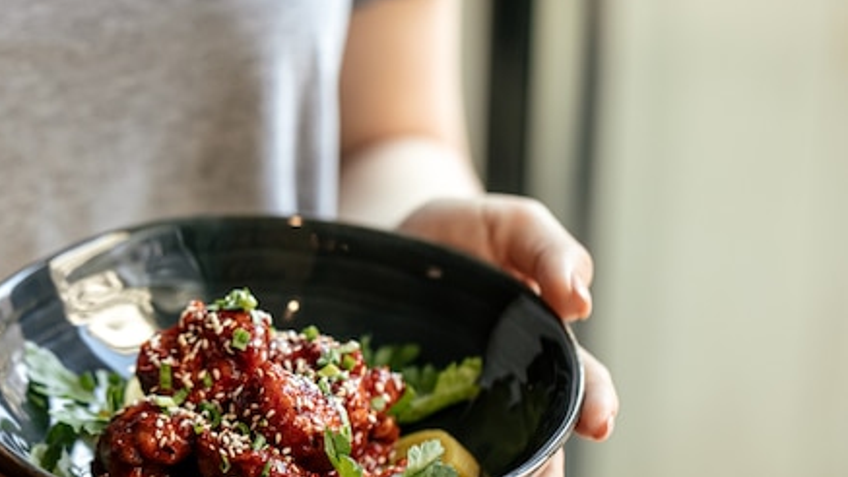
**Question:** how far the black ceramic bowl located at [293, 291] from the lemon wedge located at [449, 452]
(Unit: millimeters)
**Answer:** About 108 millimetres.

